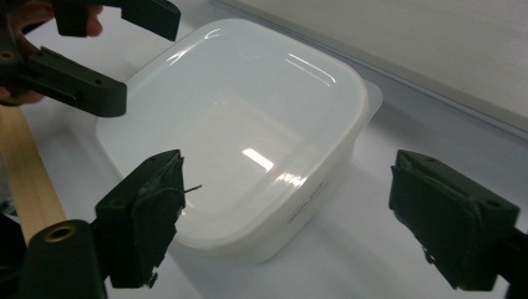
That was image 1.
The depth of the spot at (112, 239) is 6.0 cm.
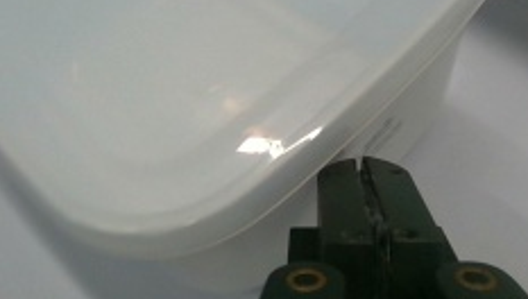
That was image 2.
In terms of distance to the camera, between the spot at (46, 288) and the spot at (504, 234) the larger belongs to the spot at (46, 288).
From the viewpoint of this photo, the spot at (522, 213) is 13.4 cm away.
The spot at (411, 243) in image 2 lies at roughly 7.5 cm from the camera.
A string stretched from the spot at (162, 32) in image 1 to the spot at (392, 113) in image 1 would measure 17.2 cm.
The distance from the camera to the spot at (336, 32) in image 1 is 21.8 cm.
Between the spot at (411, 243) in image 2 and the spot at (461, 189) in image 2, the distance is 7.6 cm.
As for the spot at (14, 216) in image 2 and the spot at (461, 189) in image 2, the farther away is the spot at (14, 216) in image 2.
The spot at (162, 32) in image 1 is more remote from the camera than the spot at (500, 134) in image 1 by 3.1 cm.
